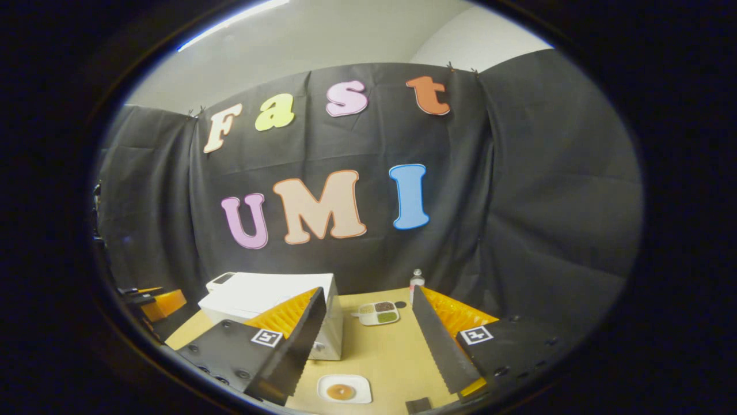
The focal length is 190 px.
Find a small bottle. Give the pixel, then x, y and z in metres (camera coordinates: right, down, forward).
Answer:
(416,279), at (0.187, 0.302, 0.668)

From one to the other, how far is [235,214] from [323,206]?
1.423 ft

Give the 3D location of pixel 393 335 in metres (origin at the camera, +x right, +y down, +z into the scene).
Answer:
(0.086, 0.486, 0.501)

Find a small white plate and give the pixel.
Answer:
[357, 398]

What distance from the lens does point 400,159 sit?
72.8 cm

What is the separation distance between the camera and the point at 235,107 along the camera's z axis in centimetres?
62.5

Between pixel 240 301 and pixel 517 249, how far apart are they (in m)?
1.028

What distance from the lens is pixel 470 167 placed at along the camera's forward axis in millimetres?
704

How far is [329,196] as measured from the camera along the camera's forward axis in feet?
2.404

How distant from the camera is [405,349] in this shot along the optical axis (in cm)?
42.5

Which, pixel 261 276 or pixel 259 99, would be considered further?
pixel 259 99

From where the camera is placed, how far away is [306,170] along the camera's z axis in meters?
0.714

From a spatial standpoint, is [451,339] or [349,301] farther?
[349,301]

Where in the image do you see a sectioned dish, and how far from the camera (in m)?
(378,312), 0.632 m

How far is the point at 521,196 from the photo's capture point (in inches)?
21.59

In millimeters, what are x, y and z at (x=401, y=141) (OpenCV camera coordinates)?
(139, -341, 718)

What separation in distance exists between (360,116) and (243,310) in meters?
0.913

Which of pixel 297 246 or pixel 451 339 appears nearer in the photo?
pixel 451 339

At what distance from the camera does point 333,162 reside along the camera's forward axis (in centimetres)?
71.7

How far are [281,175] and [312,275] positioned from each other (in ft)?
1.564
